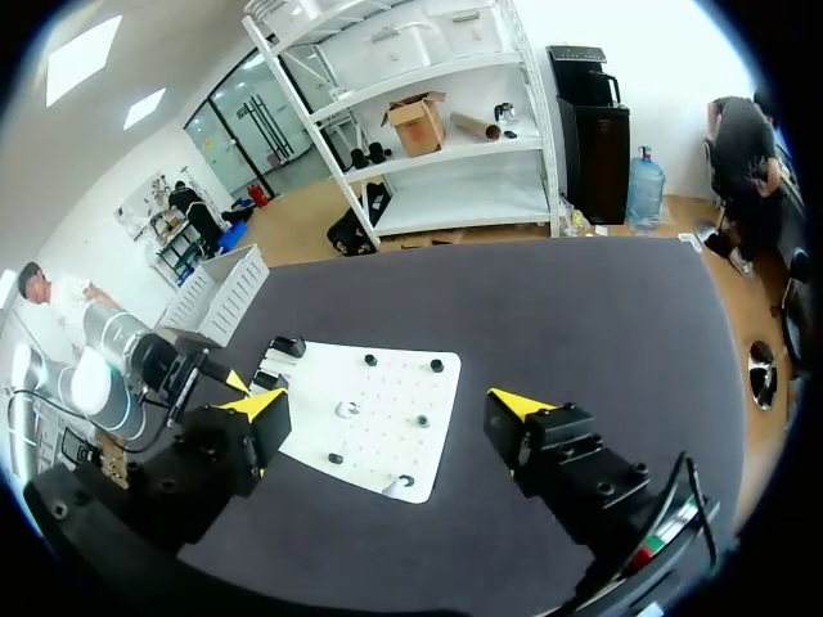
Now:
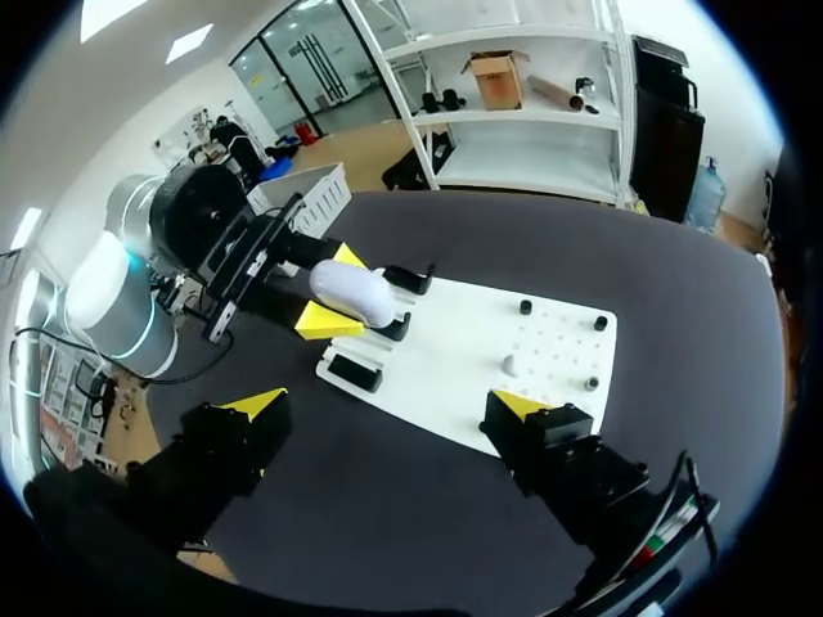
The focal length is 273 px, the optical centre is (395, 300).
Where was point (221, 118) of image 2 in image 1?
[179, 184]
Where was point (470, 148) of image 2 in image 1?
[406, 194]
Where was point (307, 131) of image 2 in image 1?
[260, 193]
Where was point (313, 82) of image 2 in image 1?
[261, 143]
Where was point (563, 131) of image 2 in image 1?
[492, 160]
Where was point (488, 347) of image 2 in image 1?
[342, 396]
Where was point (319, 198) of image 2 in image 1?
[239, 279]
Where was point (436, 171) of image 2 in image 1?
[374, 223]
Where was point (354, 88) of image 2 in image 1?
[300, 145]
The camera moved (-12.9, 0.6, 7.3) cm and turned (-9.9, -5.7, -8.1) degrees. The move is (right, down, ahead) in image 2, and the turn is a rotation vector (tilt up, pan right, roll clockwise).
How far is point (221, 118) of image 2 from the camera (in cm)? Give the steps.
Match in image 1: (179, 184)
Lens distortion: too large to triangulate
Depth by eye ≈ 285.4 cm
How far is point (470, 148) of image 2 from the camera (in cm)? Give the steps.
Match in image 1: (406, 194)
Lens distortion: too large to triangulate
Depth by eye ≈ 161.6 cm
